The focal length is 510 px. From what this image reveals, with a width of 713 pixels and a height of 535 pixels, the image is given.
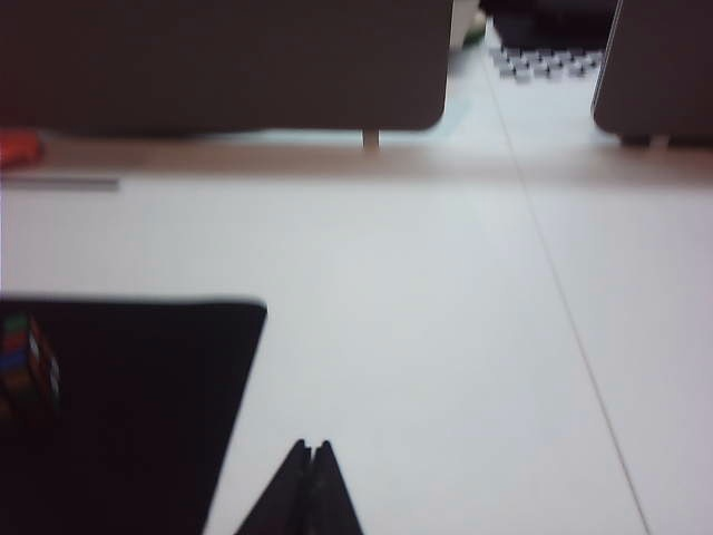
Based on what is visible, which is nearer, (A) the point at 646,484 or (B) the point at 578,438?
(A) the point at 646,484

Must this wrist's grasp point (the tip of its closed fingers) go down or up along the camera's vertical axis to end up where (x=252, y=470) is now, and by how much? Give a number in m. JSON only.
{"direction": "down", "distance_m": 0.103}

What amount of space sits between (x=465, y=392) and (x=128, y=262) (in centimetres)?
36.8

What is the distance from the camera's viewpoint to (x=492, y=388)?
39.8 centimetres

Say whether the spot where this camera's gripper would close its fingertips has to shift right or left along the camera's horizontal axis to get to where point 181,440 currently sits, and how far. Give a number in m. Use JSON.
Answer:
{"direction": "left", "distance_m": 0.121}

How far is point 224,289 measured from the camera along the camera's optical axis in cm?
49.7

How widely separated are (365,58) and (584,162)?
0.324 meters

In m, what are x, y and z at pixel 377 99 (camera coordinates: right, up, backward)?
(0.019, 0.226, -0.689)

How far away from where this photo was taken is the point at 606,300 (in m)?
0.475

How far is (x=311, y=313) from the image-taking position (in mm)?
468

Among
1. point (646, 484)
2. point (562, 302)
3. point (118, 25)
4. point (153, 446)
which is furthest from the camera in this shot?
point (118, 25)

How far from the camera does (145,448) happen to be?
359 mm

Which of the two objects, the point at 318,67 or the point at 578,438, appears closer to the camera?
the point at 578,438

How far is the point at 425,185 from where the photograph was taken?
0.652 m

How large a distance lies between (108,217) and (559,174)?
566 mm

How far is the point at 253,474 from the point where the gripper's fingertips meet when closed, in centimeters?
27.8

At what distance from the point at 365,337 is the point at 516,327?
0.134 meters

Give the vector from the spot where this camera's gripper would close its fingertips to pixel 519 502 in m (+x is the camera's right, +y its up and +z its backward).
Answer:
(0.109, -0.114, -0.230)

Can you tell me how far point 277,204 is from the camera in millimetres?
621

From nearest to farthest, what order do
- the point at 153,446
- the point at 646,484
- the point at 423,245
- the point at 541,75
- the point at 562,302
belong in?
1. the point at 646,484
2. the point at 153,446
3. the point at 562,302
4. the point at 423,245
5. the point at 541,75

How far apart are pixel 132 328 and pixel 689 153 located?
0.738 metres

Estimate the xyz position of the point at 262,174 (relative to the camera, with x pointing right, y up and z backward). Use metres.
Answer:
(-0.135, 0.123, -0.681)

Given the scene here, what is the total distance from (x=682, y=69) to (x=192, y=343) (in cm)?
66.3

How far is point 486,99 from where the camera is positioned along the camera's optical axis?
877 millimetres

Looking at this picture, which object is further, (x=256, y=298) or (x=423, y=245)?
(x=423, y=245)

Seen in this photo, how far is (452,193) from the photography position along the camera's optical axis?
635 mm

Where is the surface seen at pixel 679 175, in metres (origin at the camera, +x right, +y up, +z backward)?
(0.409, 0.117, -0.659)
